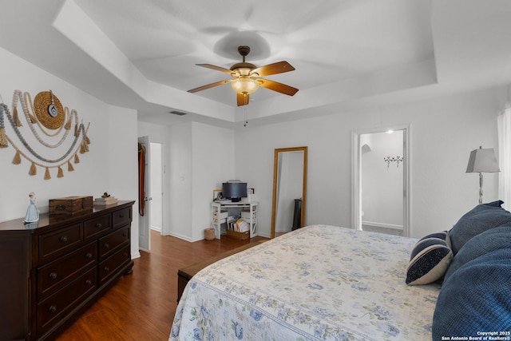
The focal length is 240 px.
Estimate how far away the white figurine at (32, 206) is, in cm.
192.8
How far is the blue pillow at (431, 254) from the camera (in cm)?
135.6
